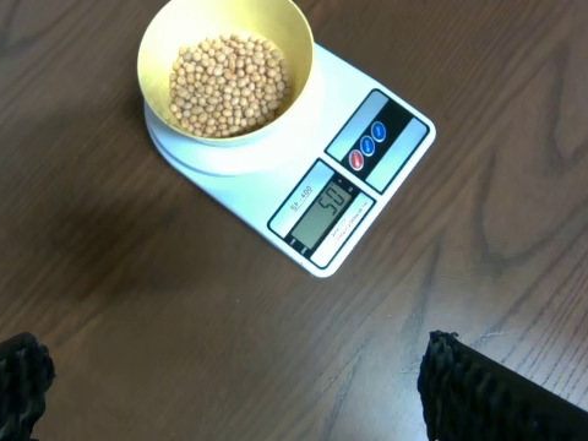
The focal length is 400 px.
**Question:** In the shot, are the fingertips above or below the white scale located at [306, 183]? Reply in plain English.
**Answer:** In the shot, the fingertips are below the white scale located at [306, 183].

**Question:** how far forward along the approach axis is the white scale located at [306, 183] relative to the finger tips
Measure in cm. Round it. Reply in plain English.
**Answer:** The forward distance from the fingertips along the gripper's axis to the white scale is 21 centimeters.

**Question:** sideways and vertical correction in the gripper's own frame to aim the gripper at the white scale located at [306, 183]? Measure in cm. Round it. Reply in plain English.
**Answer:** The alignment correction needed for the white scale located at [306, 183] in the end effector's frame is 5 centimeters right and 4 centimeters down.

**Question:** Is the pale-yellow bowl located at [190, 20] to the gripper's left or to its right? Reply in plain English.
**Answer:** To center on the pale-yellow bowl, the arm must translate left.

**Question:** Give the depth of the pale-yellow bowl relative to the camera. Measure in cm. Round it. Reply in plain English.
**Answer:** The distance between the lens and the pale-yellow bowl is 29 centimeters.

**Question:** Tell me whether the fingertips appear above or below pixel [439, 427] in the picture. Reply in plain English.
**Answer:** In the picture, the fingertips are above pixel [439, 427].

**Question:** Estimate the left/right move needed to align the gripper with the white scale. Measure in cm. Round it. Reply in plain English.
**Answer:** The lateral shift required before the jaws line up with the white scale is 5 centimeters right.

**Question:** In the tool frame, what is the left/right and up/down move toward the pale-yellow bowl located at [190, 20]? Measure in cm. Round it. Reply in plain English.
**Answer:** The alignment correction needed for the pale-yellow bowl located at [190, 20] in the gripper's own frame is 3 centimeters left and 8 centimeters up.

